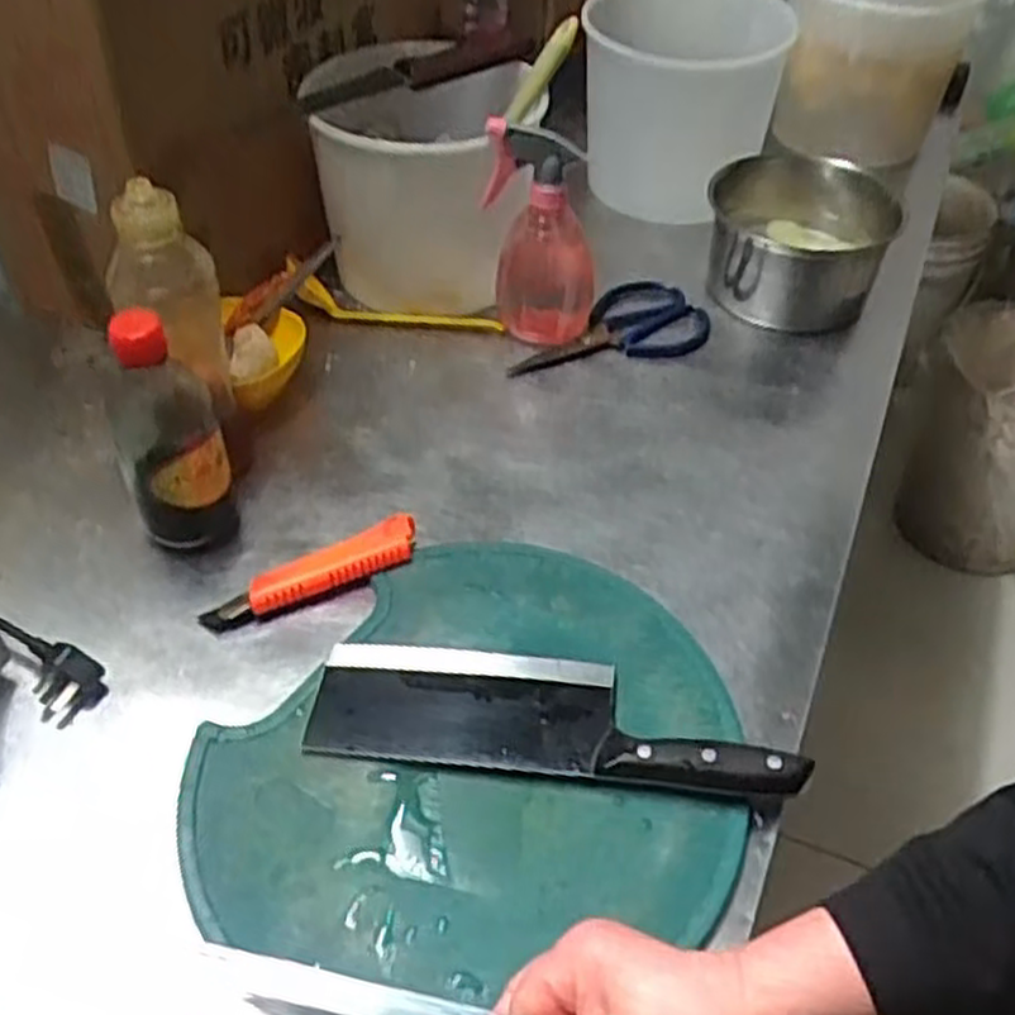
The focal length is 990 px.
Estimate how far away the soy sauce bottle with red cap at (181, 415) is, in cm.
67.1
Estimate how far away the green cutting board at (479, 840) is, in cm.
60.5
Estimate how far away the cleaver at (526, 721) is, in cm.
60.6
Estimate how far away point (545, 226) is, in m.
0.800
